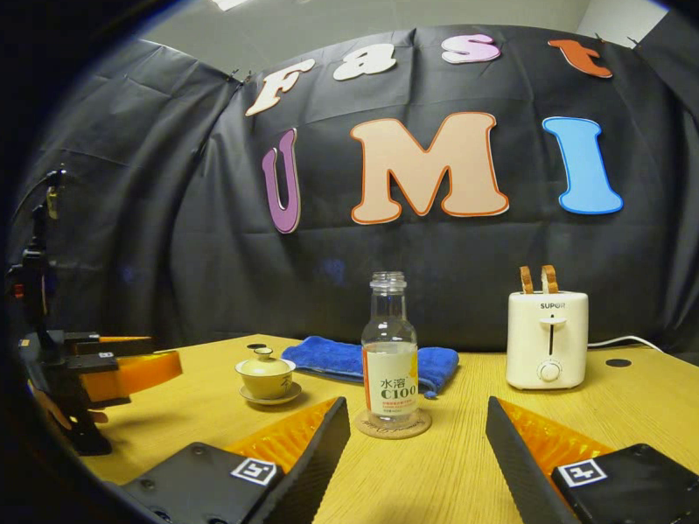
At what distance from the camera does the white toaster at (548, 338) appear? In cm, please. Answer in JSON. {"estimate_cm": 30.5}
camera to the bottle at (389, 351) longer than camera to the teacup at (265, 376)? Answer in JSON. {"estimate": false}
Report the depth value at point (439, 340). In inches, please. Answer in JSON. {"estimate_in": 24.7}
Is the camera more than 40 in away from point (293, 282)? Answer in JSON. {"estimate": false}
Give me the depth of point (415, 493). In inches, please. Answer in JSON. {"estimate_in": 6.0}
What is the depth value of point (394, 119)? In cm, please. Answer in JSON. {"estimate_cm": 64.3}
